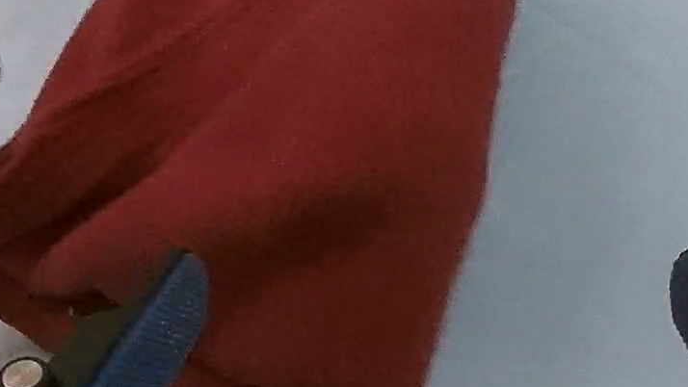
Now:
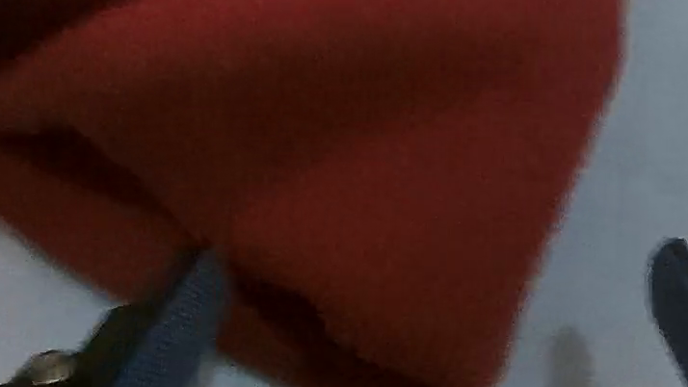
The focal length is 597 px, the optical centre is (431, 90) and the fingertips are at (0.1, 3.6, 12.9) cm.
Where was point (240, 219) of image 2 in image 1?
[219, 337]
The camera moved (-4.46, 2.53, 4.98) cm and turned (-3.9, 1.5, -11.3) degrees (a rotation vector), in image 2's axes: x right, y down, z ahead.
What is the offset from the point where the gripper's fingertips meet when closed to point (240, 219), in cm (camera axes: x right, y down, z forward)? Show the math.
In image 1: (219, 337)
Lens distortion: too large to triangulate
Estimated depth ≈ 12.3 cm
Right of the camera ≈ -4.2 cm
Down from the camera ≈ 2.8 cm
Offset = (right, down, depth) - fingertips = (-4.2, 2.8, 12.3) - (0.1, 3.6, 12.9) = (-4.3, -0.8, -0.6) cm
Would closing now pinch that exact spot? maybe
